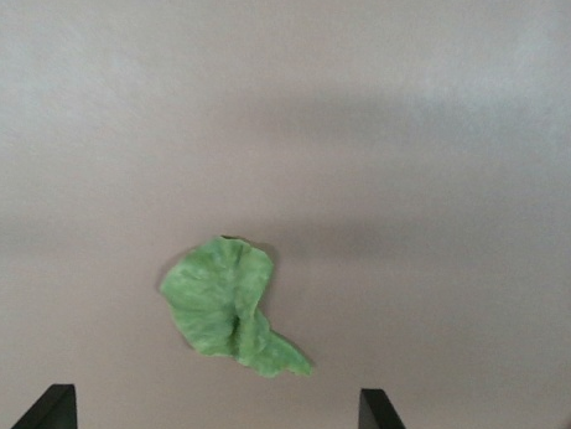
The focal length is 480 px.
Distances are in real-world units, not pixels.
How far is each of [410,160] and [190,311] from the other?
220 mm

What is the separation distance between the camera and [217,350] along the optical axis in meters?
0.405

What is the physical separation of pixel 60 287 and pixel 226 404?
0.179 m

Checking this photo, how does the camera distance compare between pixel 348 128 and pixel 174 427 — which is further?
pixel 174 427

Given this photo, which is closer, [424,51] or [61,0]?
[61,0]

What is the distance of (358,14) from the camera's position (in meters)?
0.367

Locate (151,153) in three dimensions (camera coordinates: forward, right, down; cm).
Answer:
(36.6, -10.4, -4.7)

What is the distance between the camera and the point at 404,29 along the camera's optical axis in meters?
0.375

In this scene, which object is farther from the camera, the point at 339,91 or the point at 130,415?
the point at 130,415

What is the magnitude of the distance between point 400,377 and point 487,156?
0.210 metres

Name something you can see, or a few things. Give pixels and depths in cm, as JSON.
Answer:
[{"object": "leaf", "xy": [227, 306], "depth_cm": 39.3}]

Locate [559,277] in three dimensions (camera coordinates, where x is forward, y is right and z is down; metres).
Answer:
(0.447, 0.245, 0.057)

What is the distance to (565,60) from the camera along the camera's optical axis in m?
0.401

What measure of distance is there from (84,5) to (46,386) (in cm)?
31.1

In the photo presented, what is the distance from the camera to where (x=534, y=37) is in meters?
0.393

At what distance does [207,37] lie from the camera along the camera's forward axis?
1.162ft

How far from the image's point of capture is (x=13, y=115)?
1.129 feet

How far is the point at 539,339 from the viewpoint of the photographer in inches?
18.06
